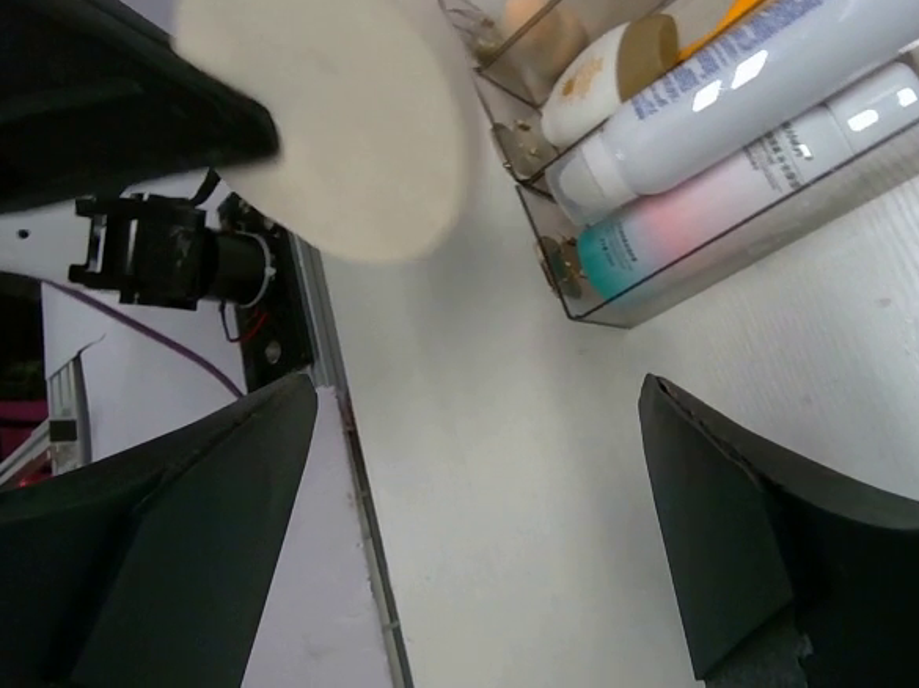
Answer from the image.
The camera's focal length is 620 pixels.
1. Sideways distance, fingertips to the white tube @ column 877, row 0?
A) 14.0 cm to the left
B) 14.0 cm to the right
B) 14.0 cm to the right
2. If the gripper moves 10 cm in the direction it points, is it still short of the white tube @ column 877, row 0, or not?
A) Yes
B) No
A) Yes
